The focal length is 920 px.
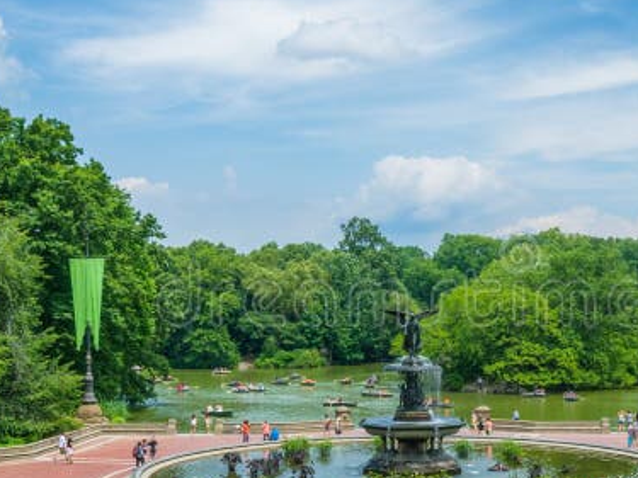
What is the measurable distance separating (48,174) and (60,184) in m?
1.33

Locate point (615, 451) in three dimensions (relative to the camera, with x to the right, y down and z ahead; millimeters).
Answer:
(12235, 8803, 36798)

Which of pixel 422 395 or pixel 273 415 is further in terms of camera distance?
pixel 273 415

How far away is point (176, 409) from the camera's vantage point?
69.5 metres

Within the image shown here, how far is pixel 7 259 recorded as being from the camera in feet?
141

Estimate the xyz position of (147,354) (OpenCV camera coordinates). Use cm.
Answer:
(-1083, 743, 5991)

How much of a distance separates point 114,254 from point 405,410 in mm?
26047

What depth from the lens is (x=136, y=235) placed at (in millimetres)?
58234

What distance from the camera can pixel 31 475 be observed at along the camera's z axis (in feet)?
114

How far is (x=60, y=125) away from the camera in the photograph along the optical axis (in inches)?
2152

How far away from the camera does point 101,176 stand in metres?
56.5

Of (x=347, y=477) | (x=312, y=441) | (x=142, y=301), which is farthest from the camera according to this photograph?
(x=142, y=301)

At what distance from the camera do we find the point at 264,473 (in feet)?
111

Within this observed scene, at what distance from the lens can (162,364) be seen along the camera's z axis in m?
63.6

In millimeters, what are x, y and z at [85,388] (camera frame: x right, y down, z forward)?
(-12020, 7841, 49168)

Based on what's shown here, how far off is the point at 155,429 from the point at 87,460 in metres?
9.01

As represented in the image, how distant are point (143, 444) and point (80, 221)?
762 inches

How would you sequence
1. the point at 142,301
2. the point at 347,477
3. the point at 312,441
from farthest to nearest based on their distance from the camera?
1. the point at 142,301
2. the point at 312,441
3. the point at 347,477

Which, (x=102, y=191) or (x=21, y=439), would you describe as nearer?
(x=21, y=439)

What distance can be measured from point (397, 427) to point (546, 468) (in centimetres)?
617

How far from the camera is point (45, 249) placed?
168 ft

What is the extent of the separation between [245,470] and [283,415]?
28604 mm
